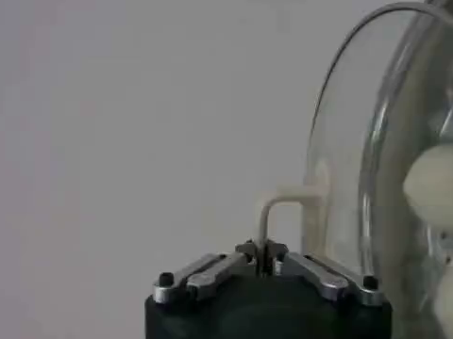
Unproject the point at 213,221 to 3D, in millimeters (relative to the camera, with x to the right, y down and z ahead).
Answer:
(-20, 87, 519)

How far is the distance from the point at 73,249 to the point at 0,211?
13.7cm

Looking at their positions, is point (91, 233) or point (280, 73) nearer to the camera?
point (280, 73)

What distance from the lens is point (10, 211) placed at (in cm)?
54.5

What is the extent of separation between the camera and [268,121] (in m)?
0.481

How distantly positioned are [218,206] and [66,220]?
0.852 feet

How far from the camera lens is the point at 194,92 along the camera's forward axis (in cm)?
47.8

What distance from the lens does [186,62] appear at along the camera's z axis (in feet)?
1.545

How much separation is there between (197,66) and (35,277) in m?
0.462

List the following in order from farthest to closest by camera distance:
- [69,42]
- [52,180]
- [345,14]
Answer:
[52,180] > [69,42] > [345,14]

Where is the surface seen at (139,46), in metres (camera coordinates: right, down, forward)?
(-0.130, -0.185, 0.474)

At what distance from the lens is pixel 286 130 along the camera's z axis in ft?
1.583

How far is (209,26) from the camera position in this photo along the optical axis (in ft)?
1.504

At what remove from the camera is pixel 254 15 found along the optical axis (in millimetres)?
450

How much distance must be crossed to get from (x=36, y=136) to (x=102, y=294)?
292 mm

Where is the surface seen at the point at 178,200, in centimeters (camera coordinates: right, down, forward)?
(-7.9, 5.0, 51.6)

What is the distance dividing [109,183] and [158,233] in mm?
117

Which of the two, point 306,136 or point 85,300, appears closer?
point 306,136

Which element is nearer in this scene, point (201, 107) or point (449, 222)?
point (449, 222)

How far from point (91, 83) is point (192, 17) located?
0.184 metres

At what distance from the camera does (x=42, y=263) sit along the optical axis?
0.558 metres

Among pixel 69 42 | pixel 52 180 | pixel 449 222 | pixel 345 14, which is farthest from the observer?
pixel 52 180

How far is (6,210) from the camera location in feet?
1.788
